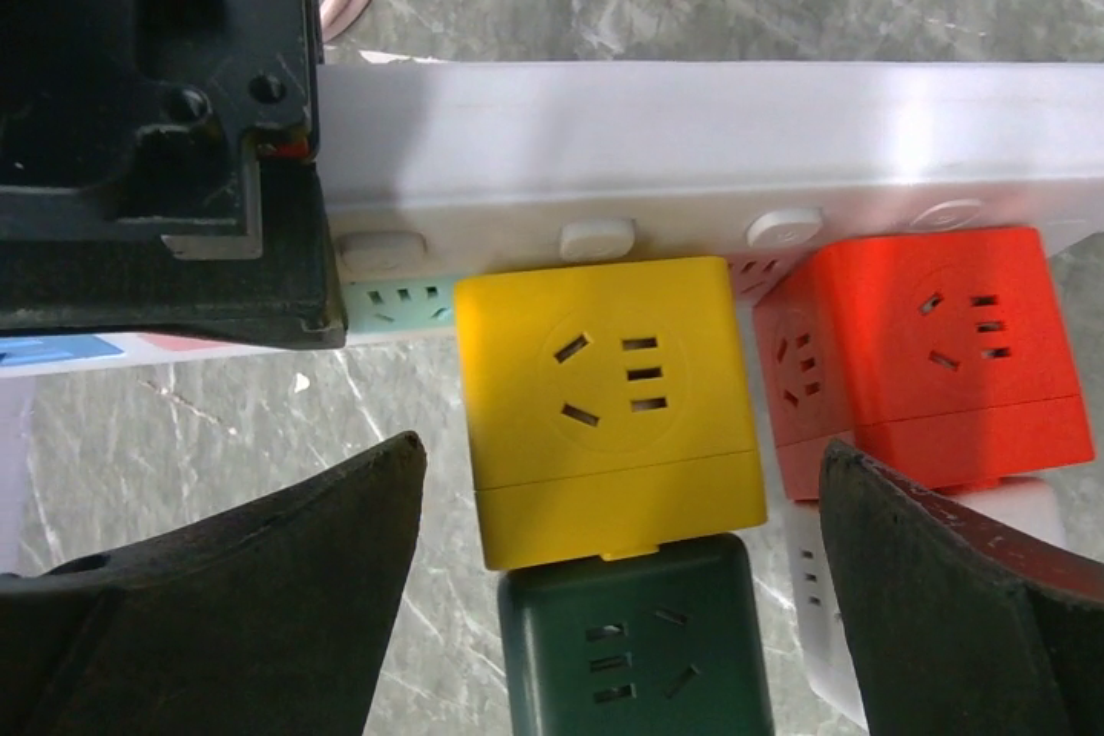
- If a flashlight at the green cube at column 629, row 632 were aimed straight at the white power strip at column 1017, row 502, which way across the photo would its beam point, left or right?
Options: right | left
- right
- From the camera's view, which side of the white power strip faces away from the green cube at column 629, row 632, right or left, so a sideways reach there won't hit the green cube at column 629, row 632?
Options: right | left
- right
